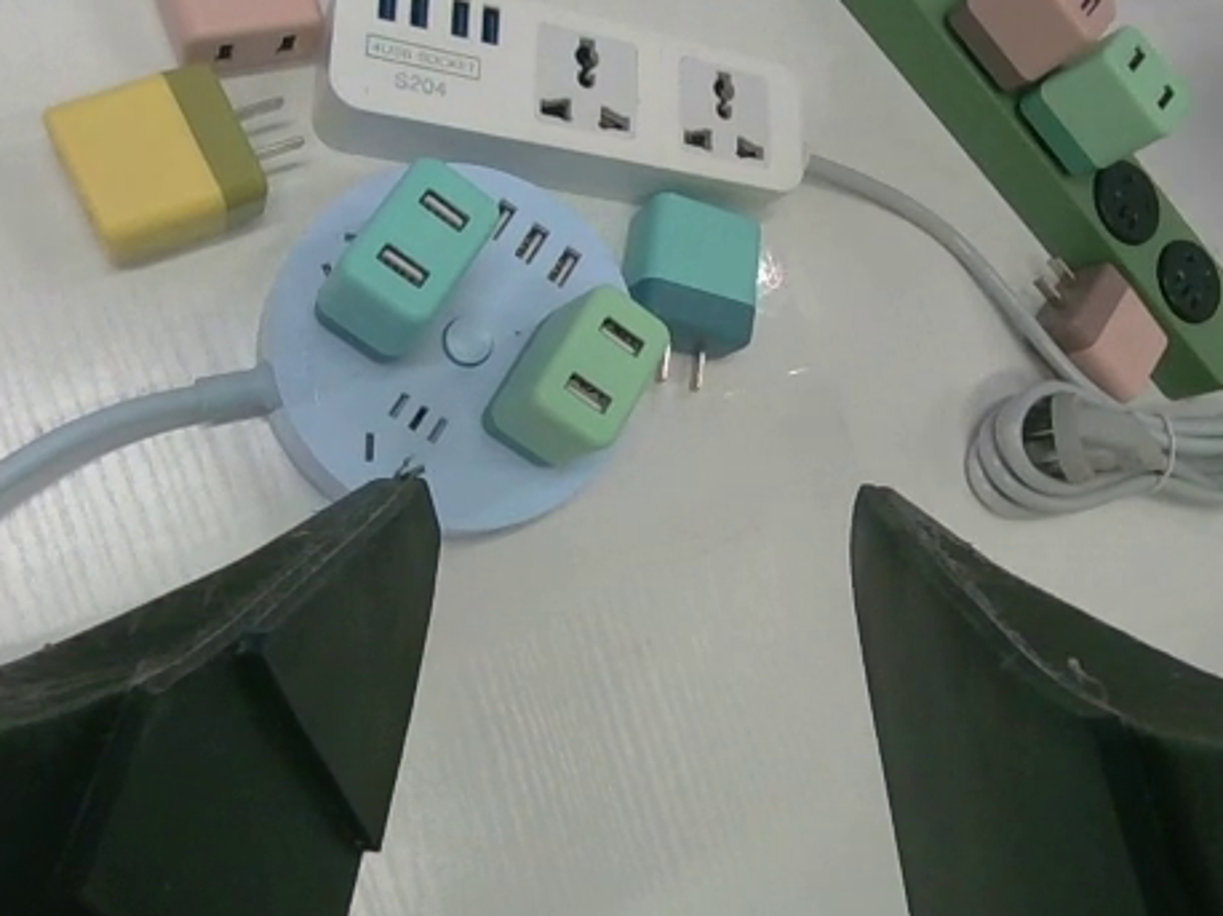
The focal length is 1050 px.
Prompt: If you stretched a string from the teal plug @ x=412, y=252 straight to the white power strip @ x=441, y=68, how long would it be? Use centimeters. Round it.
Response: 9 cm

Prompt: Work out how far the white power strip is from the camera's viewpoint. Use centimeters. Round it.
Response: 31 cm

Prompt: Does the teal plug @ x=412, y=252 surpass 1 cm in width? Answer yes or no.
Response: yes

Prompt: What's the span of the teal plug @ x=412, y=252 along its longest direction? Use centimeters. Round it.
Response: 5 cm

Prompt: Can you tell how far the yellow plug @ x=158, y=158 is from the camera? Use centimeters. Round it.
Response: 27 cm

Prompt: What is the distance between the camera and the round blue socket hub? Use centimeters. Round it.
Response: 28 cm

